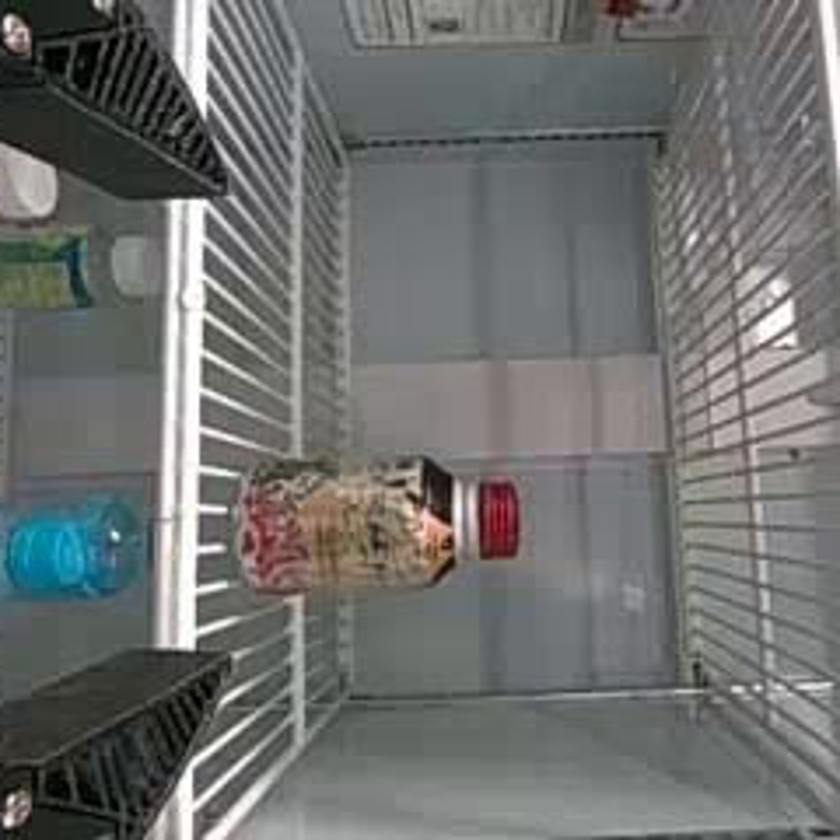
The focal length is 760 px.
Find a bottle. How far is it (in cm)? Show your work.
Pixel: (348, 526)
Edges: (235, 528), (519, 519)
Apparent size = √((519 − 235)² + (528 − 519)²) = 284 px
True size ≈ 13.0 cm
Distance from the camera = focal length × true size ÷ apparent size = 760 × 13.0 ÷ 284 = 34.8 cm
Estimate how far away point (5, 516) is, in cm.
35.4
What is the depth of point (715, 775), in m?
0.414
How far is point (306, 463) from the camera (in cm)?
36.3
